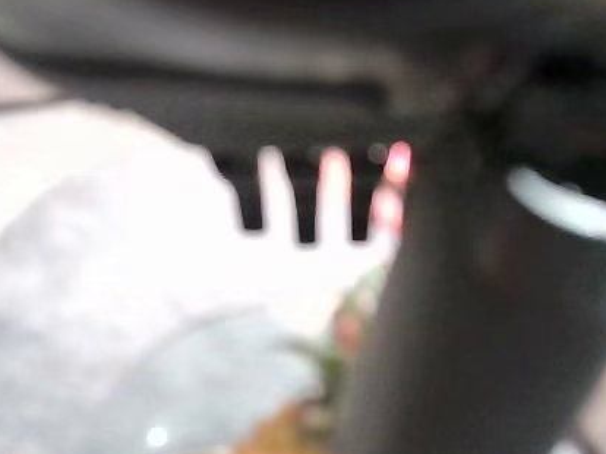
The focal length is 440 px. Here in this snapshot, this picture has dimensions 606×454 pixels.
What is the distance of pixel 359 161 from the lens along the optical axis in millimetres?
124

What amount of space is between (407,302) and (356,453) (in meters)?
0.05

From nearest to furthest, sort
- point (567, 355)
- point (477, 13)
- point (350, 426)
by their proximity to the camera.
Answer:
point (477, 13)
point (567, 355)
point (350, 426)

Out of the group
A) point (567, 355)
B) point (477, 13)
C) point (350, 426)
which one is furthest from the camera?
point (350, 426)

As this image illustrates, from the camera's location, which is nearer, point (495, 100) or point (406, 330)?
point (495, 100)

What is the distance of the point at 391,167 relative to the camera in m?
0.13

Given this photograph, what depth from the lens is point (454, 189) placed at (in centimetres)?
6.1

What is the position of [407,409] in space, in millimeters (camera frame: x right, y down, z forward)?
(21, 37, 85)

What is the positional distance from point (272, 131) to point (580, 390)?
0.06 metres

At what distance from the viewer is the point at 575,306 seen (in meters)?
0.06

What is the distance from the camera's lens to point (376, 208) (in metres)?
0.14

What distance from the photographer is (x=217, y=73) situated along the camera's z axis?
0.165 feet

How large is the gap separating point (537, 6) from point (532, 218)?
0.079 feet

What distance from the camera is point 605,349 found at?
0.06m

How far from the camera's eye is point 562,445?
7.9cm

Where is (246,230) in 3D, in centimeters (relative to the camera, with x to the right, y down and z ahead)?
(-1.8, 0.2, 14.8)

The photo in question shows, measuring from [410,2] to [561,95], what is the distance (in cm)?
2.1

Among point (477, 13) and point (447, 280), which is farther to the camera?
point (447, 280)

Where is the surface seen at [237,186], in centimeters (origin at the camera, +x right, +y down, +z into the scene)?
(-1.8, -1.1, 13.2)

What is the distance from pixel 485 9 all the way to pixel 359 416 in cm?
8.7

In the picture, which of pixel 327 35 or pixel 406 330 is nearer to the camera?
pixel 327 35

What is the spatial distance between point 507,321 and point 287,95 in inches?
1.74

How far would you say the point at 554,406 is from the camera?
70mm
